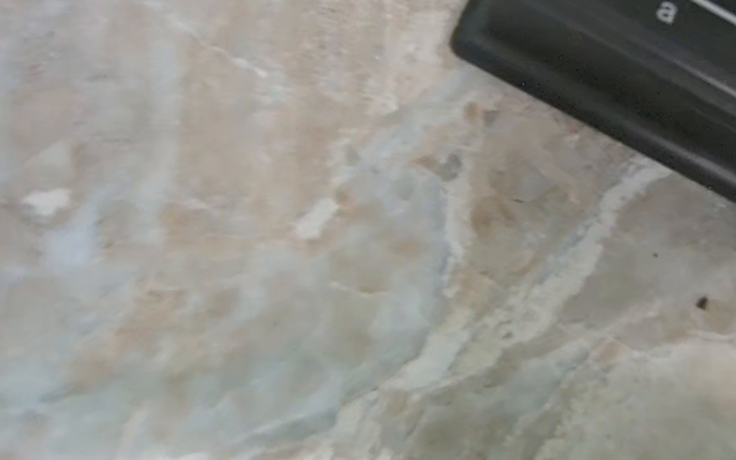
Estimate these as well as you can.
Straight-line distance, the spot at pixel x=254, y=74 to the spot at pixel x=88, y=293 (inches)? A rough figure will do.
Roughly 2 inches.
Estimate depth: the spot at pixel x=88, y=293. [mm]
Roughly 149 millimeters.
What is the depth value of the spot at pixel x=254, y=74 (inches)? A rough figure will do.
Roughly 6 inches.
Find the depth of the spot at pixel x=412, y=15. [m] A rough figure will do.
Roughly 0.14 meters.
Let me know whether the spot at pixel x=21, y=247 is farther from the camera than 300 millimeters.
No.
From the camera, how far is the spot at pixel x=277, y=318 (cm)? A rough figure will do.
Roughly 14 centimeters.
